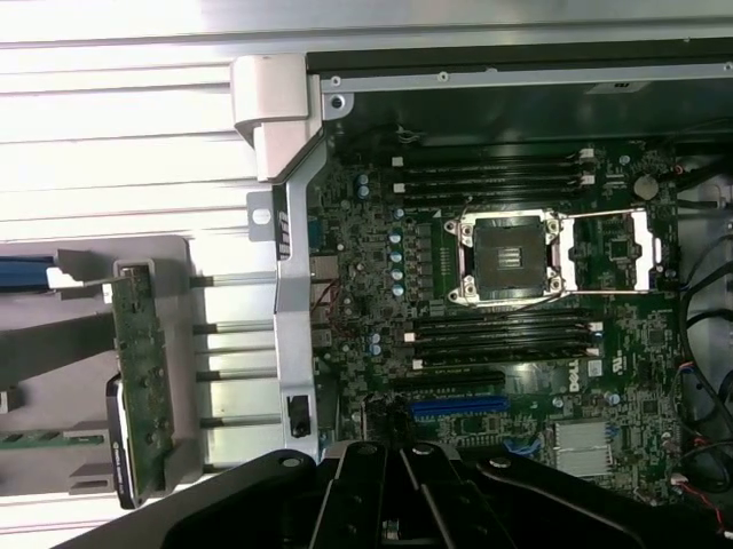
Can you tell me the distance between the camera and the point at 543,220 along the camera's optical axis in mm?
360

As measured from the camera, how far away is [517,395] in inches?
14.42

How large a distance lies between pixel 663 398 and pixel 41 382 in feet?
1.683

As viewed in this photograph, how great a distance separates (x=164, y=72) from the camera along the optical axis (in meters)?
0.367

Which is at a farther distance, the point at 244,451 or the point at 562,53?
the point at 244,451

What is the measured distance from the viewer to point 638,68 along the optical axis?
0.210 m

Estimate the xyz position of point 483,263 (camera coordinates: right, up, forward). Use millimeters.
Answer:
(94, 13, 359)

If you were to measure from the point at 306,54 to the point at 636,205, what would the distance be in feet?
0.969

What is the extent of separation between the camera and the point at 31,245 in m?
0.362

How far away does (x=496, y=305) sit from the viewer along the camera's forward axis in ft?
1.185

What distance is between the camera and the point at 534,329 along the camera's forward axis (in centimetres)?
36.1

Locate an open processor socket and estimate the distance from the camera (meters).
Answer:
(510, 259), 0.360 meters

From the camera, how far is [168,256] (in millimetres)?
367

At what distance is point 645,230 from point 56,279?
0.376 meters

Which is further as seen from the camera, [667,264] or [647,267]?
[667,264]

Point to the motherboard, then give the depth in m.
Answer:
[377,246], 0.359 m

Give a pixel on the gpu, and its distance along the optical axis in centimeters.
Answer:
(141, 367), 31.6 centimeters

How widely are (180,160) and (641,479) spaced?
18.37 inches

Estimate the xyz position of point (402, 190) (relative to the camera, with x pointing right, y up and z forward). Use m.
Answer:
(0.028, 0.068, 0.342)

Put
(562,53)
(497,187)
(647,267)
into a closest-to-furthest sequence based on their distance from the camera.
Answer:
1. (562,53)
2. (647,267)
3. (497,187)
